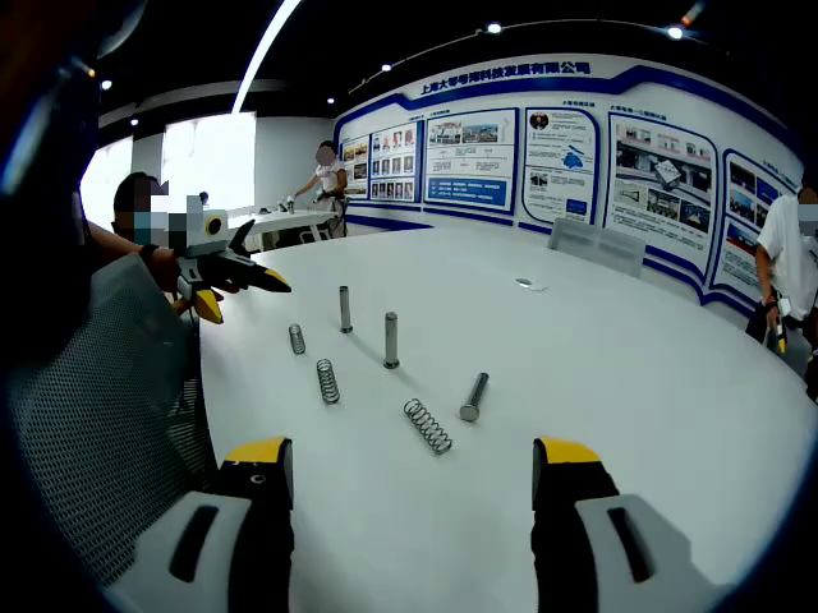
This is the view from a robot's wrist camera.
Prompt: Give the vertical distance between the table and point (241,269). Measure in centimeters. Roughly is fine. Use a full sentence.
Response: Measured up from the table, point (241,269) is at 8cm.

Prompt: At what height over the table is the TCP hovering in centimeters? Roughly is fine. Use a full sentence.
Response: The tool tip's height over the table is 6cm.

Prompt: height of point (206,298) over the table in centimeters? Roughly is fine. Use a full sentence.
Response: Measured up from the table, point (206,298) is at 8cm.

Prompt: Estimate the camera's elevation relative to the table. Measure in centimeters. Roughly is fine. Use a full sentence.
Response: The lens's height over the table is 17cm.

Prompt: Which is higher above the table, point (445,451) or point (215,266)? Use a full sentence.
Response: Of point (445,451) and point (215,266), point (215,266) is higher.

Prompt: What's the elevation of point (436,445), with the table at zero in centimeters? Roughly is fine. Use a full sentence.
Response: Point (436,445) is 0cm above the table.

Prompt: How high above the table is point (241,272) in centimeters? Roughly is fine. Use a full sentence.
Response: Relative to the table, the height of point (241,272) is 8cm.

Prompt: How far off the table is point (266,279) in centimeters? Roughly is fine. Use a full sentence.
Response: Point (266,279) is 7cm above the table.

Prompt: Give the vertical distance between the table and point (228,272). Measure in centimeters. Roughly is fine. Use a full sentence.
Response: Relative to the table, the height of point (228,272) is 8cm.

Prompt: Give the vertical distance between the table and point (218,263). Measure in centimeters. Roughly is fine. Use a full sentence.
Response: Point (218,263) is 10cm above the table.

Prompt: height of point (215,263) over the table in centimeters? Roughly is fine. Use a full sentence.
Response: Measured up from the table, point (215,263) is at 10cm.

